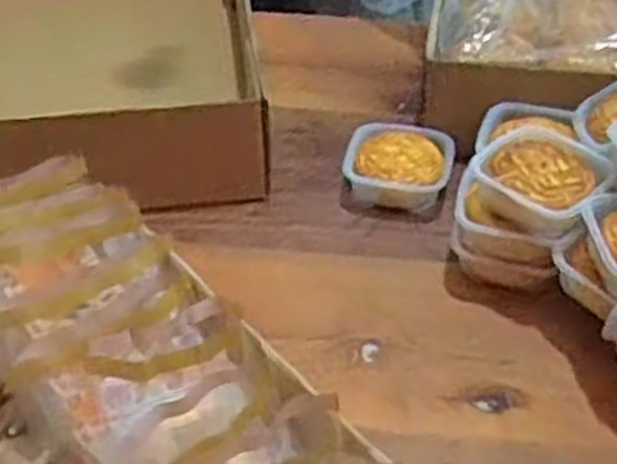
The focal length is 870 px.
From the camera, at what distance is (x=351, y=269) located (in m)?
0.597

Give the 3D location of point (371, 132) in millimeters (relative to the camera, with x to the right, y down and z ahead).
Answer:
(51, -80, 700)

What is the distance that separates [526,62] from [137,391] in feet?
1.340

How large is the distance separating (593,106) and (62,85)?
464 millimetres

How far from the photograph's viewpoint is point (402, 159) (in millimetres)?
673

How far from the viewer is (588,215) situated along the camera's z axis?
52.5 centimetres

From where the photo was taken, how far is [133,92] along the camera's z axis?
836 millimetres

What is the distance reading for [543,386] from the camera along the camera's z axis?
535 millimetres

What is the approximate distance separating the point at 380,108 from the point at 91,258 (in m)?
0.479

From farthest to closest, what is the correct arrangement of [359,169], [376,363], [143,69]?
[143,69] → [359,169] → [376,363]

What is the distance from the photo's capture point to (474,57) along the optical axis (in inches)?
27.15

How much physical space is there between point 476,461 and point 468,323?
4.42 inches

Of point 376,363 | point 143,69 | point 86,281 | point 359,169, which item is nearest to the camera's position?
point 86,281

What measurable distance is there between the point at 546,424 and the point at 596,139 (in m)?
0.206

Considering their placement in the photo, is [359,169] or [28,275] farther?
[359,169]

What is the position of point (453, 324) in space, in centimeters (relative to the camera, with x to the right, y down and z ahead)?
(9.8, 6.3, 58.4)

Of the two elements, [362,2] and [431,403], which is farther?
[362,2]

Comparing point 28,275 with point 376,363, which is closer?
point 28,275

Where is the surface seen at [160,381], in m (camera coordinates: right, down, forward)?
(-0.074, 0.075, 0.438)

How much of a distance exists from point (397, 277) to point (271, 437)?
23.0 centimetres

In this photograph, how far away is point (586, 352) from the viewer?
1.790 ft

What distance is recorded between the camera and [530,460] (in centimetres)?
49.8

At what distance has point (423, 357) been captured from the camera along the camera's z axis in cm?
56.3
